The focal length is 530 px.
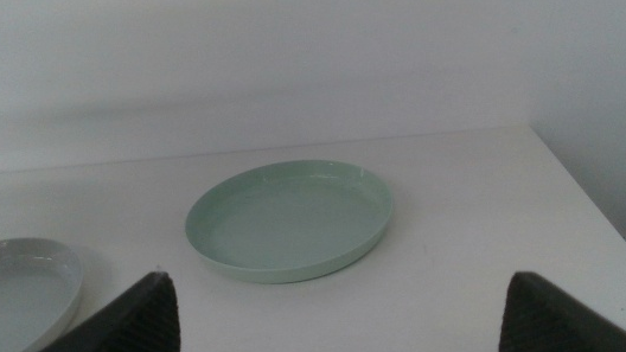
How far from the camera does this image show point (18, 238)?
0.477 meters

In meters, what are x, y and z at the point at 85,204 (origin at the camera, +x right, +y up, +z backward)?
(-0.240, -0.030, -0.564)

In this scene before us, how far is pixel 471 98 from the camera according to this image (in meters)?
0.612

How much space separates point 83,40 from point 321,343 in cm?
43.5

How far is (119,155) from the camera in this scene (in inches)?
25.63

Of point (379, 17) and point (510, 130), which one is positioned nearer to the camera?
point (379, 17)

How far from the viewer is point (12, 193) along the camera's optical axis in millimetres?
608

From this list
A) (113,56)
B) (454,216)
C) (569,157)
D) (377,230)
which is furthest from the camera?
(569,157)

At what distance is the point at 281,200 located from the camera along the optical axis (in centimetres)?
52.0

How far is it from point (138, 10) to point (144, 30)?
0.021 m

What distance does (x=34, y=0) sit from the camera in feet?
1.866

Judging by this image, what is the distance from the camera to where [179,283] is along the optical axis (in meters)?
0.423

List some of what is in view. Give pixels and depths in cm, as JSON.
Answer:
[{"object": "green bowl", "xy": [289, 221], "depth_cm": 48.4}]

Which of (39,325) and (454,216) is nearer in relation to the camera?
(39,325)

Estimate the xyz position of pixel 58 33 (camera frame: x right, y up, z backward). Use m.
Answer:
(-0.279, 0.156, -0.584)

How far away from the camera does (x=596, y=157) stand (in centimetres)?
64.1

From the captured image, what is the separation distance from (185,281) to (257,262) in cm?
5.9

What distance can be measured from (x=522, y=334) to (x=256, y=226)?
384 mm
